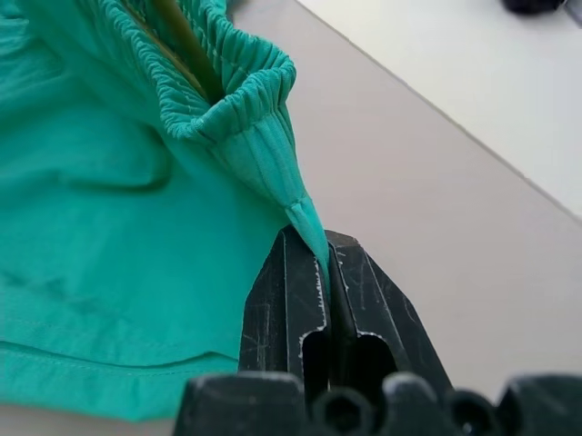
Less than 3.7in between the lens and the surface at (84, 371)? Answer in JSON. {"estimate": false}
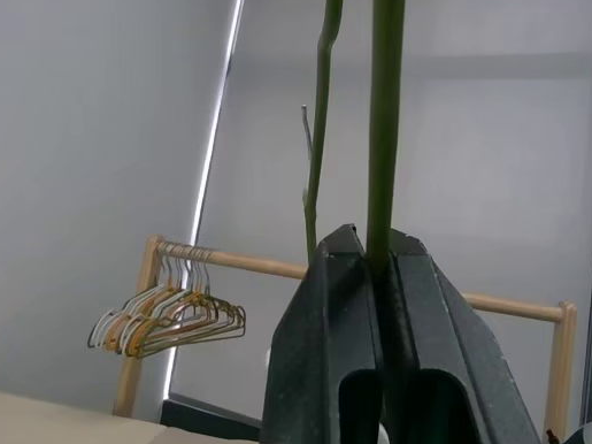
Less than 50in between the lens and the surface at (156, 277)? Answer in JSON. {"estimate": true}
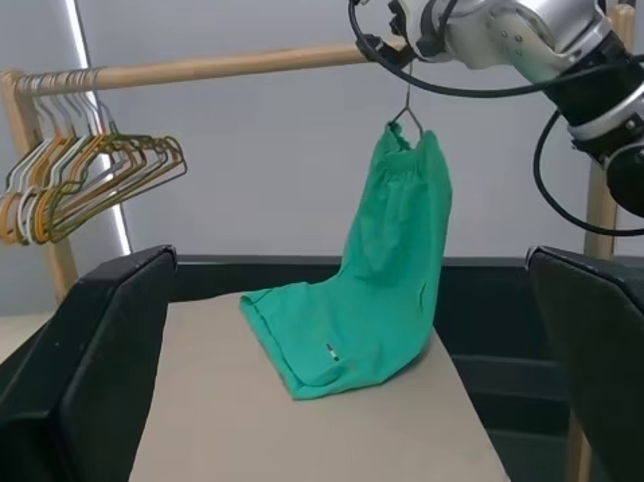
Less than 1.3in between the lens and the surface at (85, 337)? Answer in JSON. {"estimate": false}
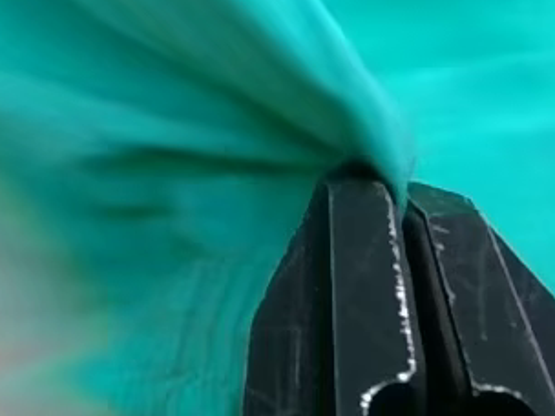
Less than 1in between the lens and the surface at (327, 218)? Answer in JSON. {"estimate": false}
